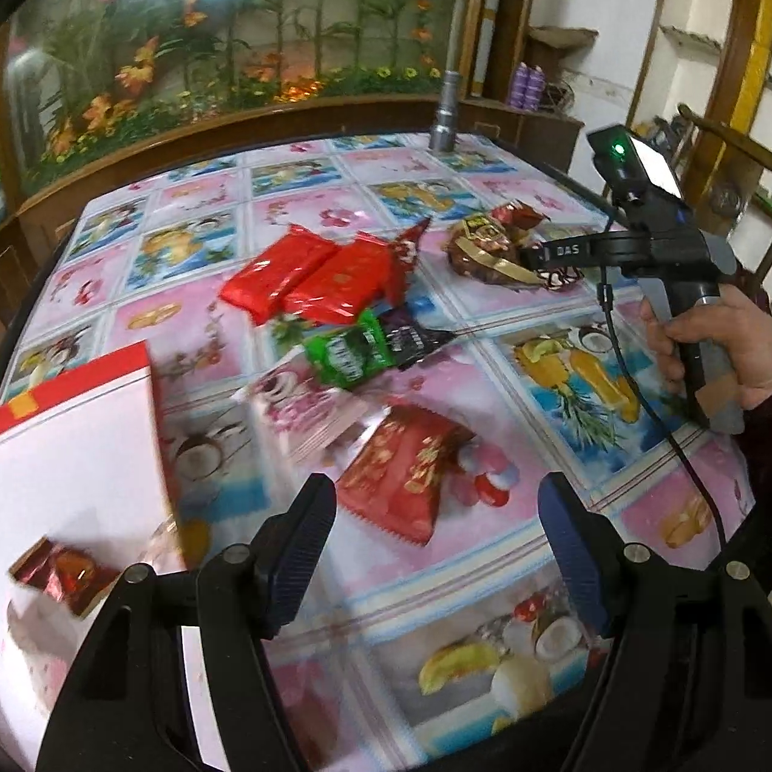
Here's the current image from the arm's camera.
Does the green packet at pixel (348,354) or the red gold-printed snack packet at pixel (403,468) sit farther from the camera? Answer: The green packet.
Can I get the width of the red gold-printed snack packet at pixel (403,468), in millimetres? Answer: 42 millimetres
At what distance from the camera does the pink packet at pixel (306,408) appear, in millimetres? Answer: Maybe 183 millimetres.
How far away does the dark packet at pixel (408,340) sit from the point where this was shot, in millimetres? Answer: It's about 230 millimetres away.
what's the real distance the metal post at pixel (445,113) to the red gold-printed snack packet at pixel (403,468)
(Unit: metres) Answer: About 0.601 metres apart.
